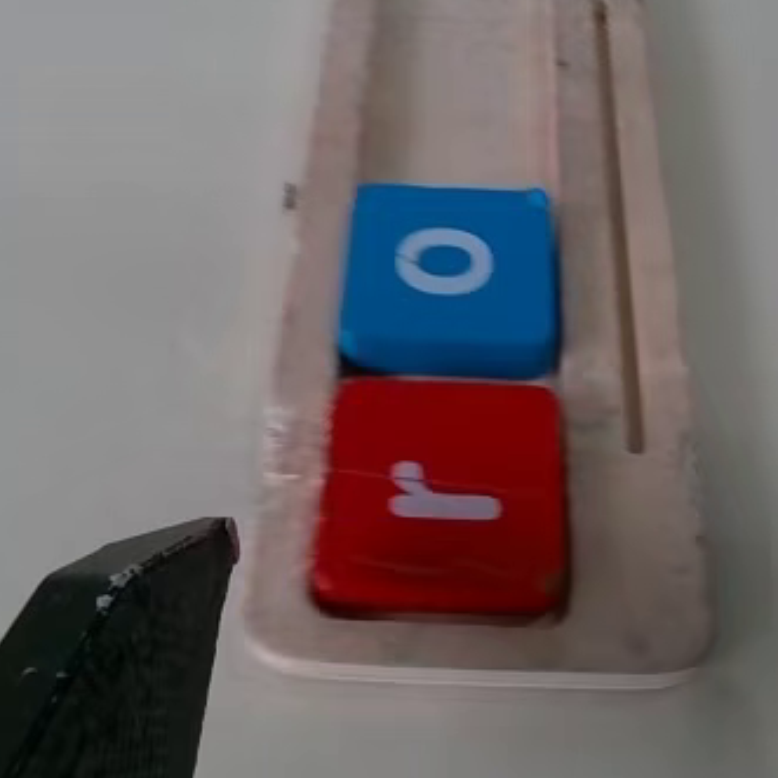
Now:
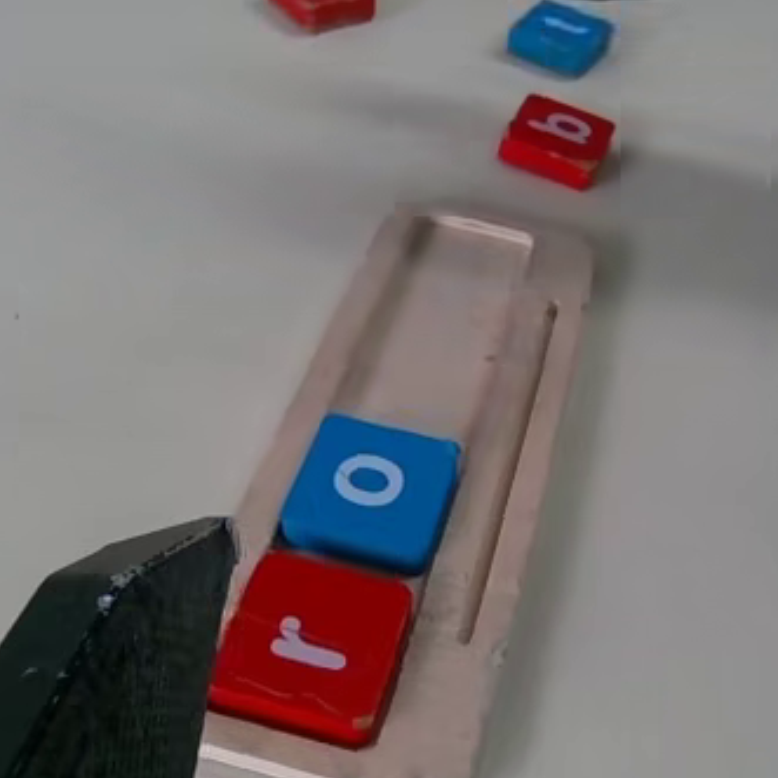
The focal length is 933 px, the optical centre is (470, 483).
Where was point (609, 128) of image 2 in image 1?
out of view
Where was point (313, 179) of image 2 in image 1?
out of view
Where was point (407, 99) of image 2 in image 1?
out of view
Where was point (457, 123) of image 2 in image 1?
out of view
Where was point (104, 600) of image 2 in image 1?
on the gripper
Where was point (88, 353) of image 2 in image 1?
out of view
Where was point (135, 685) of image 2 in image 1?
on the gripper
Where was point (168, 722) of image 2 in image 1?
on the gripper
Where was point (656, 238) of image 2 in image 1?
out of view
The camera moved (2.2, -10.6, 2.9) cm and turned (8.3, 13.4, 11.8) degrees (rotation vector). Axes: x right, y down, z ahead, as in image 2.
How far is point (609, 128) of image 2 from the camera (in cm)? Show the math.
Same point in image 1: out of view, so can't triangulate
Depth by eye ≈ 29.6 cm
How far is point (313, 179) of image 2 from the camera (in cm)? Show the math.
Same point in image 1: out of view, so can't triangulate
Depth by eye ≈ 27.1 cm
